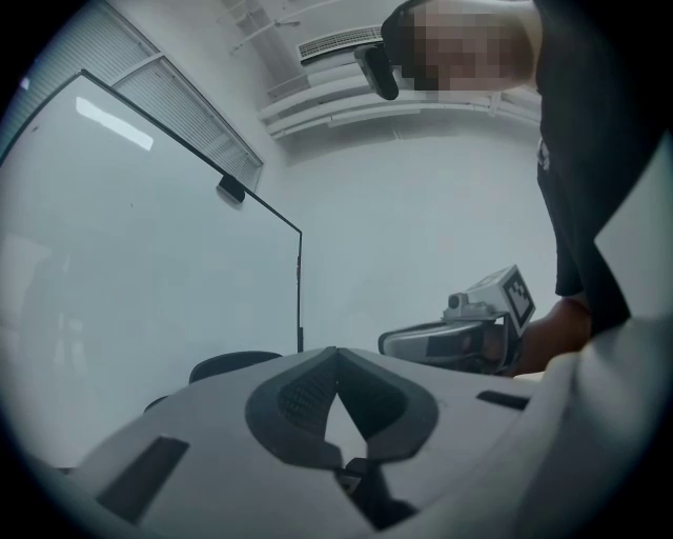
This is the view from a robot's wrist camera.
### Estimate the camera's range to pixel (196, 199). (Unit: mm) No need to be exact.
373 millimeters

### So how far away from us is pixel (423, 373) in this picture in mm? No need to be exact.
60 millimeters

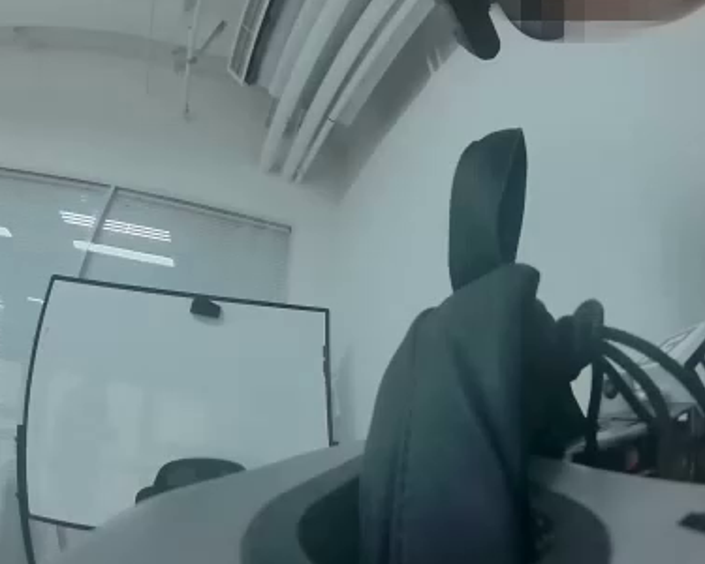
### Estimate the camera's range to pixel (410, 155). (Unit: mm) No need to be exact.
1194 millimeters

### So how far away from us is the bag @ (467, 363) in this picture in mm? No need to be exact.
73 millimeters

